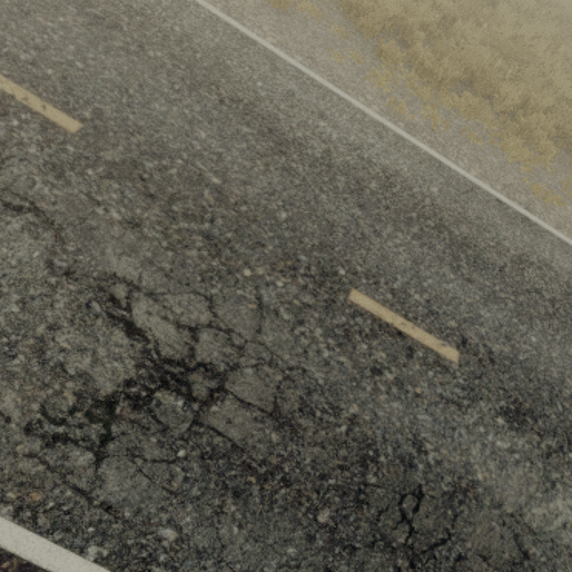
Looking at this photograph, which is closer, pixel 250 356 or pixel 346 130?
pixel 250 356

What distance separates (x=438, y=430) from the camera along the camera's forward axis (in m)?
5.21

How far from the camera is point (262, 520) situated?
13.3ft

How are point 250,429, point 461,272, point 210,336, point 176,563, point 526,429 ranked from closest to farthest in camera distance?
point 176,563 → point 250,429 → point 210,336 → point 526,429 → point 461,272

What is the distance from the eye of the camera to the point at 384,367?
536 cm

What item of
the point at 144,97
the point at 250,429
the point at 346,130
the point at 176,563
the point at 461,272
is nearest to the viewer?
the point at 176,563

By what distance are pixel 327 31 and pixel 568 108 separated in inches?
208

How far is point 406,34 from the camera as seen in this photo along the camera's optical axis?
33.3 ft

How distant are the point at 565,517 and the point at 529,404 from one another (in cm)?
128

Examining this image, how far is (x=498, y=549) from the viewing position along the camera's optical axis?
15.6 ft

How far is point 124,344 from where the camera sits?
4364mm

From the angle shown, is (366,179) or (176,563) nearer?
(176,563)

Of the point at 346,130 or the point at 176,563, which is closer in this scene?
the point at 176,563

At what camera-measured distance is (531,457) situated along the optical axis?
5.52 m

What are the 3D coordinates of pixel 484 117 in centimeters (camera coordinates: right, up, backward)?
(366, 304, -967)

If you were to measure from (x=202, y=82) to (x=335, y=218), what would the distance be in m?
2.51

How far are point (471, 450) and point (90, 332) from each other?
4.08 m

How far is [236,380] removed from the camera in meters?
4.61

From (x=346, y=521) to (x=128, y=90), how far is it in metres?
5.35

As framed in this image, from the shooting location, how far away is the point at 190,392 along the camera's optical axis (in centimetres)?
437

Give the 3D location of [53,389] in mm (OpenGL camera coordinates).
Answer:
(-1933, -868, -3942)

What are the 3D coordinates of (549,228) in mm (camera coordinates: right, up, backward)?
(4302, 879, -8412)

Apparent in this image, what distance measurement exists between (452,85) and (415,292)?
5503 millimetres
